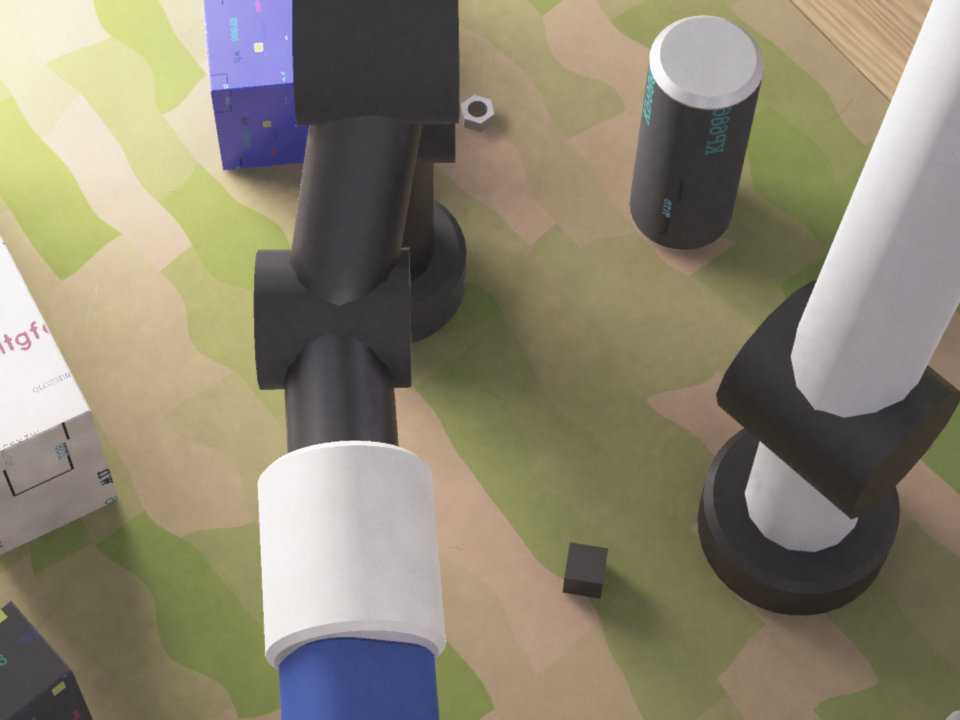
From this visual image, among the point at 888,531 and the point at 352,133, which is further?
the point at 888,531

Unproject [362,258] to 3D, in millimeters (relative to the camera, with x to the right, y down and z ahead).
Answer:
(-47, -40, 874)

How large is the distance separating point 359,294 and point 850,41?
135.8cm

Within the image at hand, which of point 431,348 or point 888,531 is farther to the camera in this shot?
point 431,348

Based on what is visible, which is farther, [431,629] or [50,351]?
[50,351]

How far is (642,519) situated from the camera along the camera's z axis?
1.05 metres

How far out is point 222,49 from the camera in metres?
1.09

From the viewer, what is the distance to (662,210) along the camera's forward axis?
1.09 metres

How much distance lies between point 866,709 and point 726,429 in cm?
15.4

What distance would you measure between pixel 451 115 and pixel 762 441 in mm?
204

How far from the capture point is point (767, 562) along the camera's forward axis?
1005 mm

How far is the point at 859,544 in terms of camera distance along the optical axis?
3.312 feet

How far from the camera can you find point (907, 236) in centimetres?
79.9

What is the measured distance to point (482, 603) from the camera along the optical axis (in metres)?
1.03

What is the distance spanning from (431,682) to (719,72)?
33.6cm

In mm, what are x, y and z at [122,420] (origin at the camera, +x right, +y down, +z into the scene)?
(-174, 30, 1073)

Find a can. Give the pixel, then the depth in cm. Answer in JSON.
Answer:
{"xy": [694, 131], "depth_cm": 102.5}

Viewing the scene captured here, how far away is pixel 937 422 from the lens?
921 millimetres
